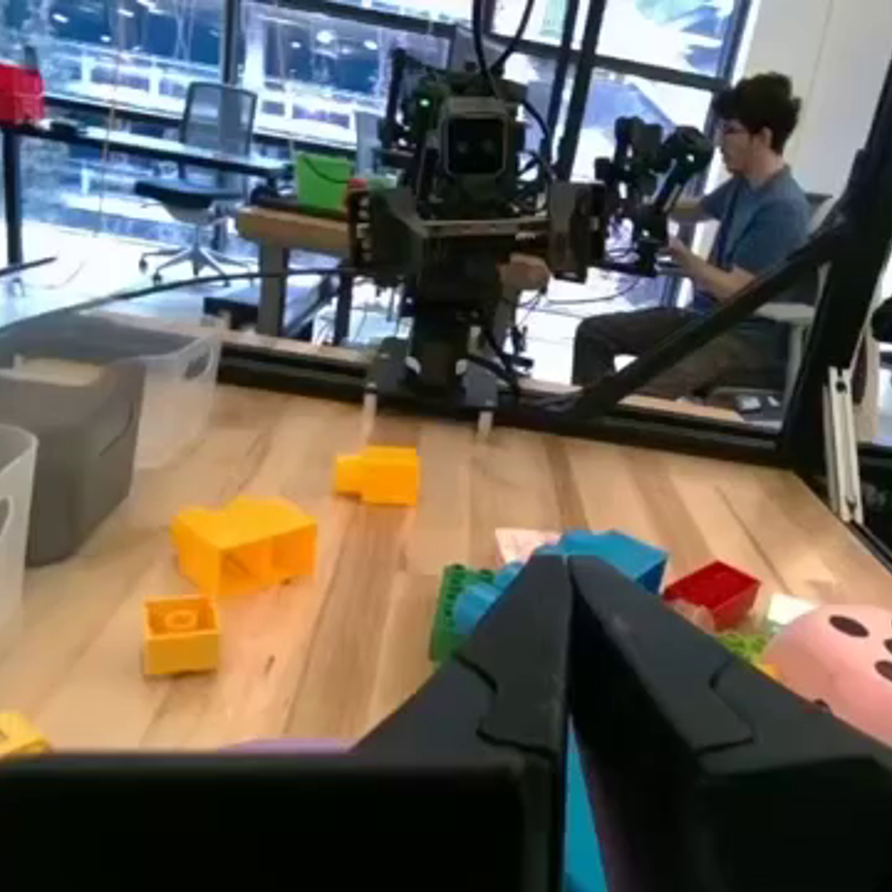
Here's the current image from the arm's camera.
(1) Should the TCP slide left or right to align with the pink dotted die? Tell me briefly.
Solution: Confirmed: right.
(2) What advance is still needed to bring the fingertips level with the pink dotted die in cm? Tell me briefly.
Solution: About 18.1 cm along the axis.
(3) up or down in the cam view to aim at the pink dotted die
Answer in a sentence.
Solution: Shift down.
